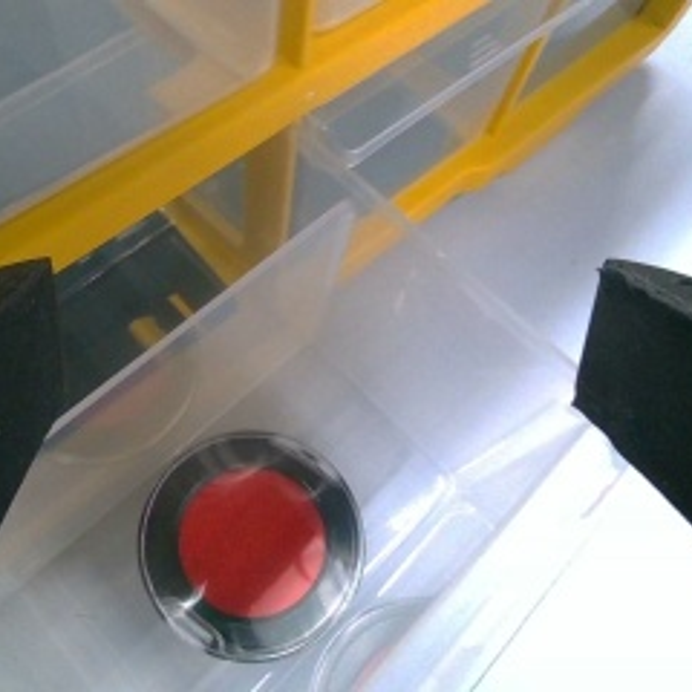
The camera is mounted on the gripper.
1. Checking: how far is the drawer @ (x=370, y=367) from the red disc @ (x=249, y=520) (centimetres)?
7.4
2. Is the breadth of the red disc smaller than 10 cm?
Yes.
